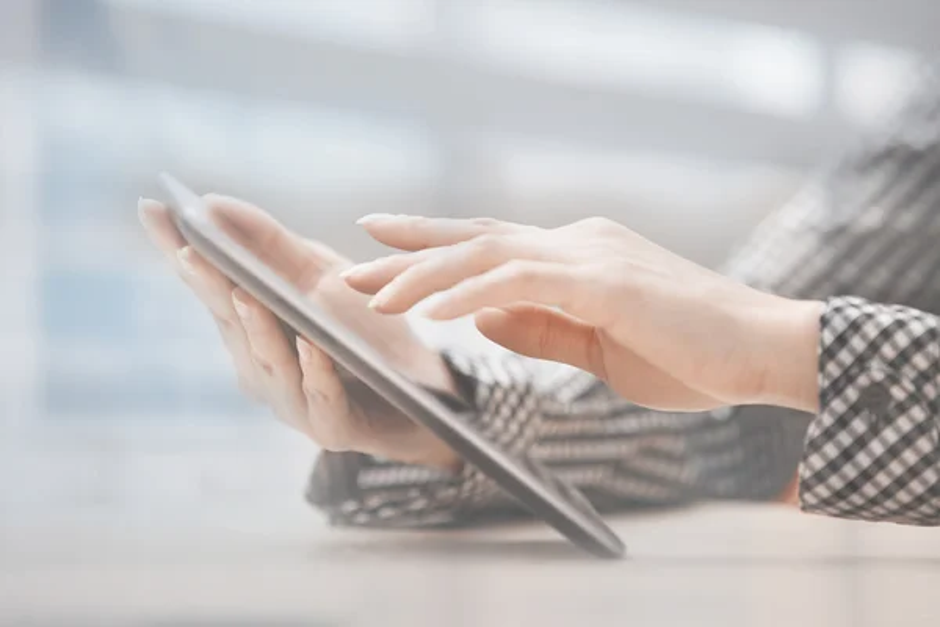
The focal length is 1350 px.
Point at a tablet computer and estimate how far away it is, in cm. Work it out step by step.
Location: (389, 381)
Edge pixels: (160, 184), (621, 554)
Apparent size = √((621 - 160)² + (554 - 184)²) = 591 px
Real size ≈ 23.5 cm
Distance from the camera = focal length × real size / apparent size = 1350 × 23.5 / 591 = 53.7 cm
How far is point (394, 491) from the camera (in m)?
0.58
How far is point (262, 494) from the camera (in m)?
0.56
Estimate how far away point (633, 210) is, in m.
0.62
